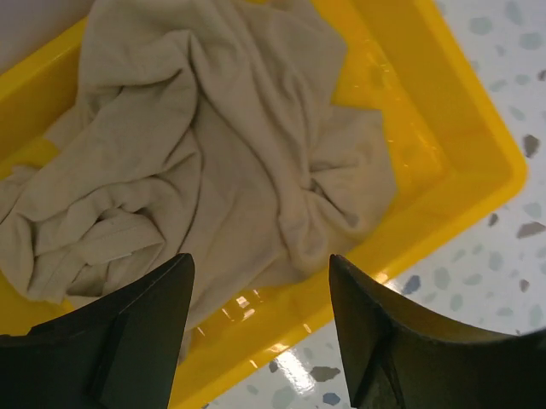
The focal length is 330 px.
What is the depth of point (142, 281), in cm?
10.7
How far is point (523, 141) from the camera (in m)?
0.282
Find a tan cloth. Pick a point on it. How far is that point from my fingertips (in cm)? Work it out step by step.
Where the fingertips would meet: at (260, 262), depth ≈ 14.8 cm
Tan cloth: at (209, 149), depth ≈ 23.0 cm
Forward = object depth - fingertip depth = 23.0 - 14.8 = 8.2 cm
Right of the fingertips ≈ -4.0 cm
Down from the fingertips ≈ -6.4 cm
Straight-line distance = sqrt(forward^2 + right^2 + down^2) = sqrt(8.2^2 + (-4.0)^2 + (-6.4)^2) = 11.1 cm
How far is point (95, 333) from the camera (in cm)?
6.8
